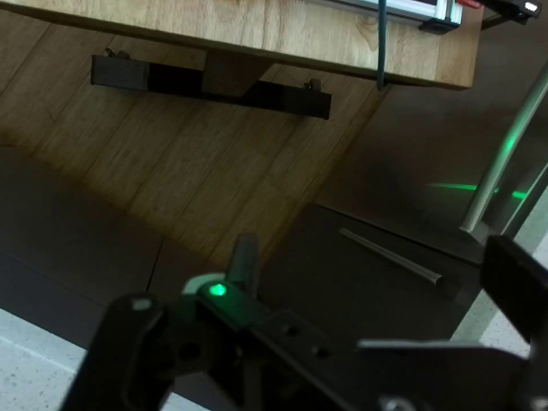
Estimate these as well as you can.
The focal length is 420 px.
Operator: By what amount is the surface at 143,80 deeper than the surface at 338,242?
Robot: 246mm.
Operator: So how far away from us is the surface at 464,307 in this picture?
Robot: 454mm.
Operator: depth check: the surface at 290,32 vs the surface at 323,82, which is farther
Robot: The surface at 323,82.
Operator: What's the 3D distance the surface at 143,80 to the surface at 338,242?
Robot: 680mm.
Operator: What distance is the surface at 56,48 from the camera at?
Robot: 1157mm.
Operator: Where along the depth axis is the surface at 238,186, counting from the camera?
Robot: 1271mm.
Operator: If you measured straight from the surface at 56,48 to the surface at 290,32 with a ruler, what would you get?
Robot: 944mm.
